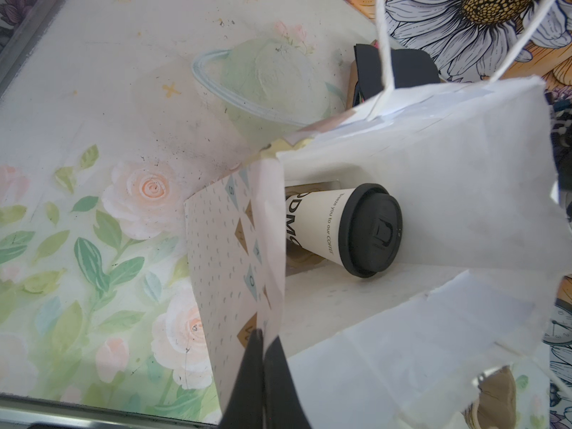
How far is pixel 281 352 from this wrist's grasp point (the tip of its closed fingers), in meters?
0.018

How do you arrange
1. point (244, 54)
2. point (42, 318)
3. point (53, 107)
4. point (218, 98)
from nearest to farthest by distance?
point (42, 318), point (53, 107), point (218, 98), point (244, 54)

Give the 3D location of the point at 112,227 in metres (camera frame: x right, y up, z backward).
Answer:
(-0.207, -0.015, -0.268)

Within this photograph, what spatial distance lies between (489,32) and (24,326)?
85.7 centimetres

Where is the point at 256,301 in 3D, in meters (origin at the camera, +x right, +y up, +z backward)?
(-0.013, -0.035, -0.103)

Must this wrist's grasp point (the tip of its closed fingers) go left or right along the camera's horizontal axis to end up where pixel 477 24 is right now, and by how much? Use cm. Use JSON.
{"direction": "right", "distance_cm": 38.4}

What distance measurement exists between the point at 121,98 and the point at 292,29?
1.016ft

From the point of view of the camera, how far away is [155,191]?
0.963 feet

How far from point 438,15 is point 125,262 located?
2.271 ft

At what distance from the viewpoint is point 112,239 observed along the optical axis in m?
0.267

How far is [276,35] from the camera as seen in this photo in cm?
40.4

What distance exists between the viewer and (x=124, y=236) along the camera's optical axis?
273 mm

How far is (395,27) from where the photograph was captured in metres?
0.534

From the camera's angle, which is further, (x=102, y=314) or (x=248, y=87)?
(x=248, y=87)

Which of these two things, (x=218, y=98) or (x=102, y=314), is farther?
(x=218, y=98)

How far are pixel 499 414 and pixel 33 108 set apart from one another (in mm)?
802

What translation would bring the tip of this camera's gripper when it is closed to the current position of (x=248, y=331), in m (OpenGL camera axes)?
(-0.009, -0.001, -0.011)

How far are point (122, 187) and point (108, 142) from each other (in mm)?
56

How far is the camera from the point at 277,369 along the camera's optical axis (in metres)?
0.074

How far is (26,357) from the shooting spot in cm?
22.5

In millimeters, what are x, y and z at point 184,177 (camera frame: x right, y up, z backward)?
(-138, 46, -311)

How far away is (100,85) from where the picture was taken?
11.01 inches

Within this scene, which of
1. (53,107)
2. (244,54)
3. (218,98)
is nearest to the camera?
(53,107)

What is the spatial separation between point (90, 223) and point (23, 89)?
163 millimetres

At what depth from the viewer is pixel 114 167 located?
27.7cm

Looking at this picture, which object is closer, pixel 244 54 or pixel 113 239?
pixel 113 239

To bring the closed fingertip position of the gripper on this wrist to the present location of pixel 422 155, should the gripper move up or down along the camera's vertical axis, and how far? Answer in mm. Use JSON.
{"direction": "up", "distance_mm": 97}
